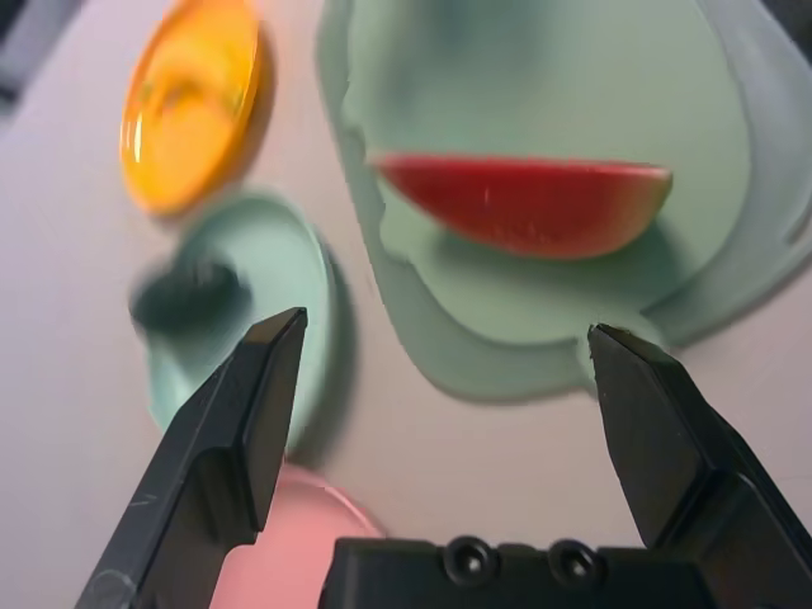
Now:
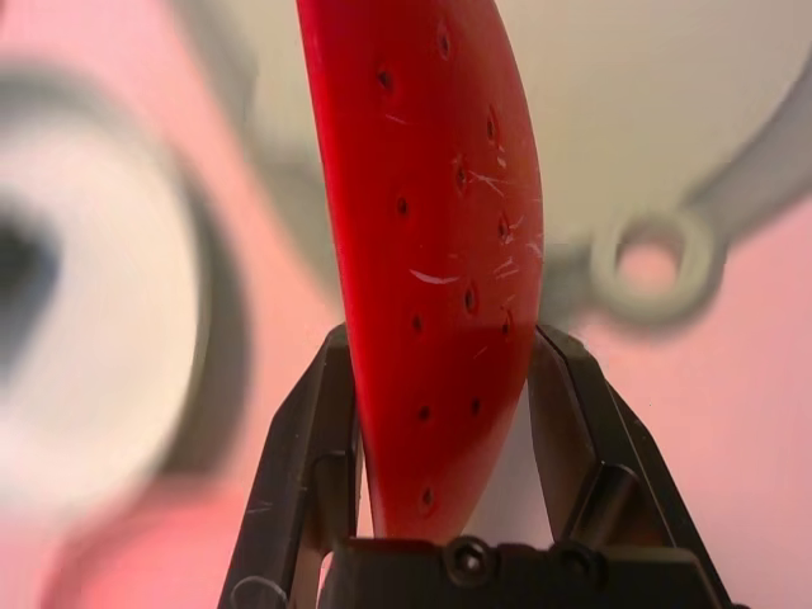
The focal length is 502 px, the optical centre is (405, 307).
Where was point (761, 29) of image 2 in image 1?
[723, 196]
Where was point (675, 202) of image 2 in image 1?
[650, 308]
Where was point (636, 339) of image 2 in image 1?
hidden
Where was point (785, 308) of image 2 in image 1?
[725, 400]
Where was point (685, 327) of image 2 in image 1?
hidden
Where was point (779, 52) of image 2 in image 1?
[735, 213]
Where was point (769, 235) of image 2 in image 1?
[719, 342]
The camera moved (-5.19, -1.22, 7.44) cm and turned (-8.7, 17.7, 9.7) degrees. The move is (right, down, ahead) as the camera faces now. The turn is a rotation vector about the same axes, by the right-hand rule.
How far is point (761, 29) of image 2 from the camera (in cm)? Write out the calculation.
Match in image 1: (723, 196)
Lens distortion: small
Corrected for the turn = (723, 196) rotated by (8.7, -17.7, -9.7) degrees = (520, 96)
Disparity in x = 520 - 761 = -241 px
Pixels from centre = 520 - 405 = 115 px
Depth = (focal length * move right - pixels from centre * move ahead) / disparity = (502 * (-5.19) - 115 * 7.44) / (-241) = (-2605.38 - 855.6) / (-241) = -3460.98 / (-241) = 14.4 cm
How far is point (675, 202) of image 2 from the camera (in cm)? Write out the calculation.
Match in image 1: (650, 308)
Lens distortion: small
Corrected for the turn = (650, 308) rotated by (8.7, -17.7, -9.7) degrees = (472, 209)
Disparity in x = 472 - 675 = -203 px
Pixels from centre = 472 - 405 = 67 px
Depth = (focal length * move right - pixels from centre * move ahead) / disparity = (502 * (-5.19) - 67 * 7.44) / (-203) = (-2605.38 - 498.48) / (-203) = -3103.86 / (-203) = 15.3 cm
